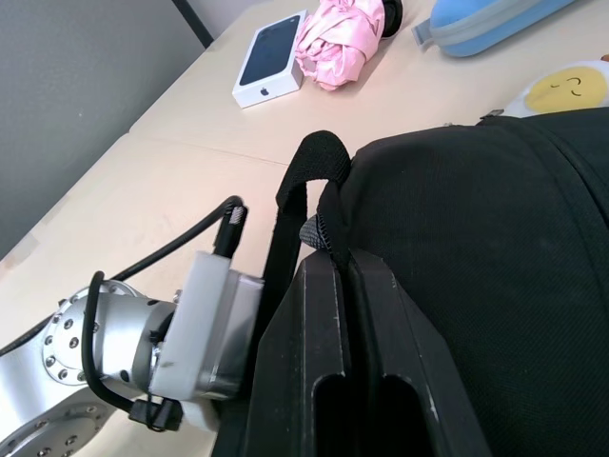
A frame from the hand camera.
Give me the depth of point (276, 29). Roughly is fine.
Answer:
About 57 cm
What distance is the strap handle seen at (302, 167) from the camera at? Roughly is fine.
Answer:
About 13 cm
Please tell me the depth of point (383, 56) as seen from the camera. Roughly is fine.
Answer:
About 44 cm
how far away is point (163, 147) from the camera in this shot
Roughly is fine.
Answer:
About 56 cm
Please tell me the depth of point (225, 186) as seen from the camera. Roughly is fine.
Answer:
About 42 cm
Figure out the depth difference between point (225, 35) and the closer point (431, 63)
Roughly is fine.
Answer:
About 37 cm
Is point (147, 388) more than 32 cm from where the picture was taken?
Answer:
No
